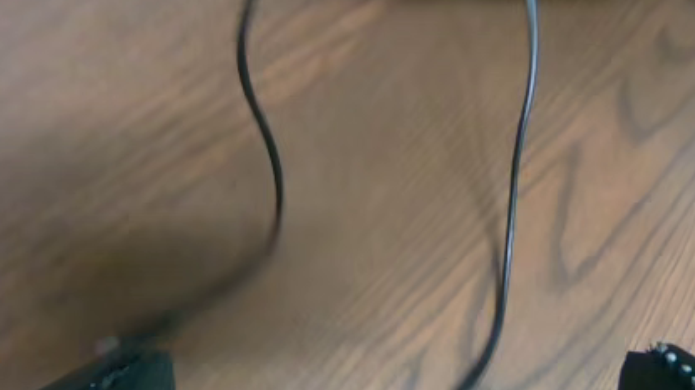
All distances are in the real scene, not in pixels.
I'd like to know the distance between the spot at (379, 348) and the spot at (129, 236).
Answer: 169 mm.
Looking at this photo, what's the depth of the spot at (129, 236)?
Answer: 352 mm.
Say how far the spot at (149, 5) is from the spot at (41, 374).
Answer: 267 mm.
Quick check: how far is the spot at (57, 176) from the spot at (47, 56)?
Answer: 98 mm.
